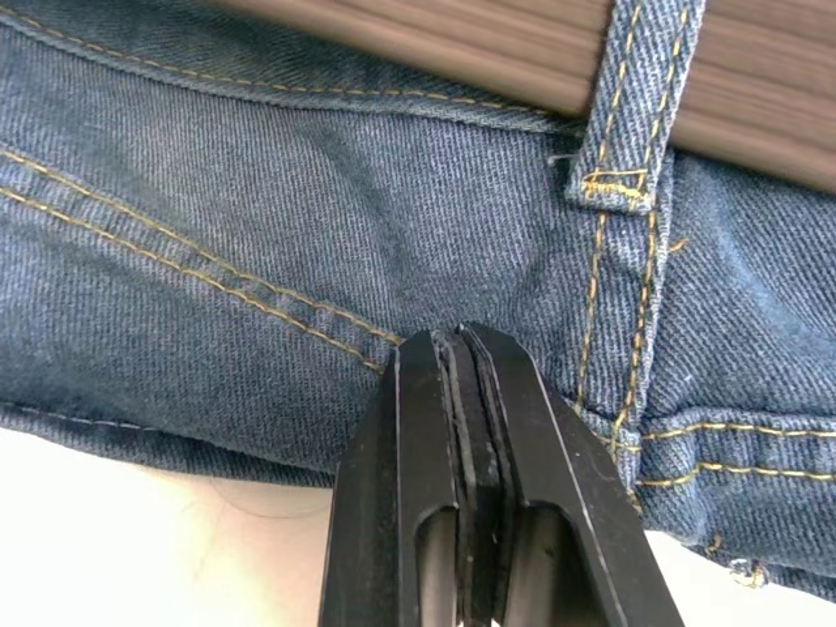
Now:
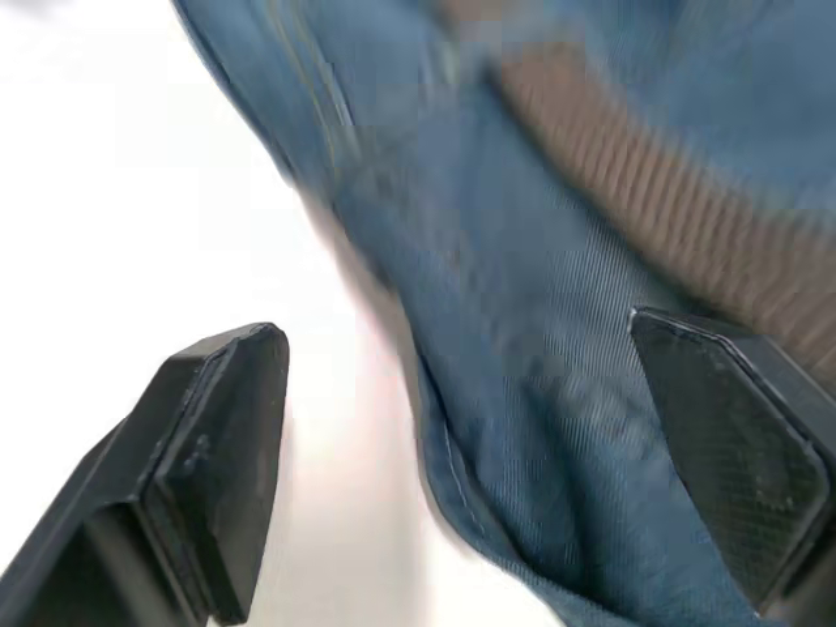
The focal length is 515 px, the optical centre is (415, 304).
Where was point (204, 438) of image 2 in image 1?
on the gripper
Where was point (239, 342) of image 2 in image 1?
on the gripper
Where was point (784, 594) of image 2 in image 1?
on the gripper
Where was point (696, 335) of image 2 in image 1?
on the gripper
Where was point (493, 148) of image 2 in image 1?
out of view
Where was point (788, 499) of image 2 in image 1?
on the gripper
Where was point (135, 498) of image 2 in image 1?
on the gripper
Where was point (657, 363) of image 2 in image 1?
on the gripper
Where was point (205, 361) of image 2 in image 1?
on the gripper
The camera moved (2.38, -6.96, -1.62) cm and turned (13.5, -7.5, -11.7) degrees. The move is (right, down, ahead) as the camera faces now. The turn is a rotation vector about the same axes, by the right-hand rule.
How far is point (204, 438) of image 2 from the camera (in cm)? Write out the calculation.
Match in image 1: it moves with the camera, so can't triangulate
Estimated depth ≈ 6.3 cm
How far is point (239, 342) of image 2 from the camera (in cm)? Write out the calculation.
Match in image 1: it moves with the camera, so can't triangulate
Estimated depth ≈ 7.8 cm
